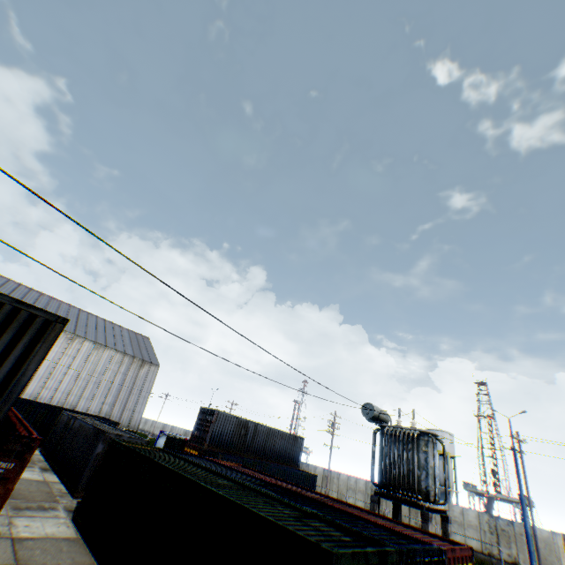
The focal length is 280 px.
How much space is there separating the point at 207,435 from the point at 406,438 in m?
16.7

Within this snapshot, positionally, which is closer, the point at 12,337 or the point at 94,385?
the point at 12,337

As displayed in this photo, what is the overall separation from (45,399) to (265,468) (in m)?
29.1

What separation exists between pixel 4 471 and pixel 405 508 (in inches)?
1356

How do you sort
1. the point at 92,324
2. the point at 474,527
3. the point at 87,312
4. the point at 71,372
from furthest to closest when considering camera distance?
the point at 87,312 > the point at 92,324 > the point at 71,372 > the point at 474,527

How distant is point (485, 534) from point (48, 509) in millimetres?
32383

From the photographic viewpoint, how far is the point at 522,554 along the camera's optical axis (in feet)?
73.7

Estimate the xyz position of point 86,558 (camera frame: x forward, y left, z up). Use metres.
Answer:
(8.97, 6.21, -8.76)

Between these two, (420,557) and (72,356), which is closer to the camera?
(420,557)

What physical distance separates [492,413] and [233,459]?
290ft

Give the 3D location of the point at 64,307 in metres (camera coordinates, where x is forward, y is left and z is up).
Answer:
(45.84, 35.31, -4.08)

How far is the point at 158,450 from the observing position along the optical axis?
541 inches

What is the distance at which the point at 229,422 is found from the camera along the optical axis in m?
25.1

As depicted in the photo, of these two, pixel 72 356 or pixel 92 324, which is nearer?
pixel 72 356

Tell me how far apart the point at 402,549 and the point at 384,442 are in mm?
7875

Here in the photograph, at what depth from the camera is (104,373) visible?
130ft

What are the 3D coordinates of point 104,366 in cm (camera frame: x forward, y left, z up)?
(4016, 2529, -1198)

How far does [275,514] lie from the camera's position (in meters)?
6.88

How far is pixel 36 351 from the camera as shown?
24.1ft

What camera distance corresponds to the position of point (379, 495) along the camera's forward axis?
12422mm

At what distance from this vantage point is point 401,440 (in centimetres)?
1305

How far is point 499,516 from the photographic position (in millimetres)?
24328

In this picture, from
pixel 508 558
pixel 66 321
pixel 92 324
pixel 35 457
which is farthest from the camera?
pixel 92 324
